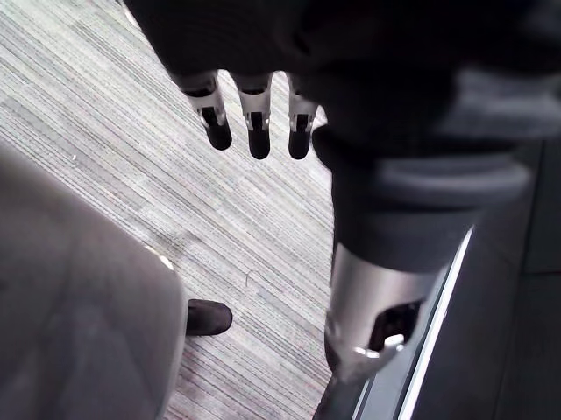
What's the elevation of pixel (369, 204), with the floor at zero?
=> ~53.8 centimetres
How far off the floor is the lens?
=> ~58.9 centimetres
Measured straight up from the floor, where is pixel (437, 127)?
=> ~55.8 centimetres
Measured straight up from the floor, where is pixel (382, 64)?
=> ~55.8 centimetres
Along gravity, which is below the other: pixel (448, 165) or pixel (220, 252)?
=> Pixel (220, 252)
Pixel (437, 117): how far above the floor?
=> ~55.9 centimetres
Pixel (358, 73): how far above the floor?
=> ~55.4 centimetres
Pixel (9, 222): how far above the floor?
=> ~40.0 centimetres
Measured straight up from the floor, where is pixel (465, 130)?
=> ~56.0 centimetres
